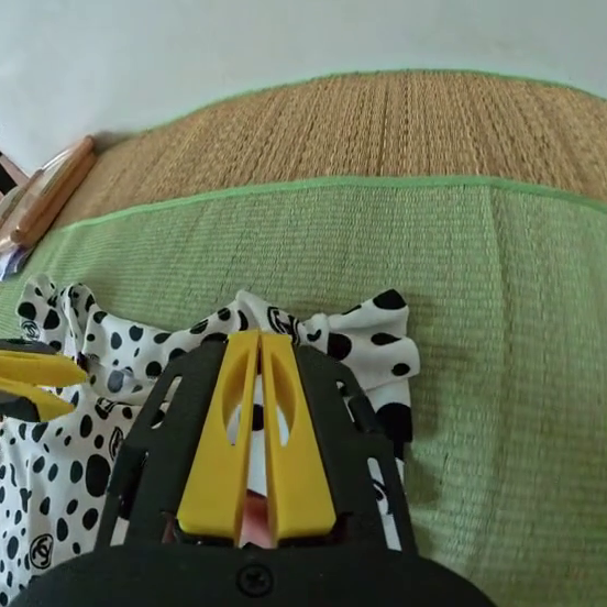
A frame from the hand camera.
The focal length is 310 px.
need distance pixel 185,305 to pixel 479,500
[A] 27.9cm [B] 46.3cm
[A] 27.9cm
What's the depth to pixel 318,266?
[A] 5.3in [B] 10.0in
[B] 10.0in
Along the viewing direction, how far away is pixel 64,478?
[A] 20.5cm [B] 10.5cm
[A] 20.5cm
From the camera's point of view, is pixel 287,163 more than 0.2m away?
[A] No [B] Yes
[B] Yes
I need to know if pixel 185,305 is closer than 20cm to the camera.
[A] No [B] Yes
[A] No
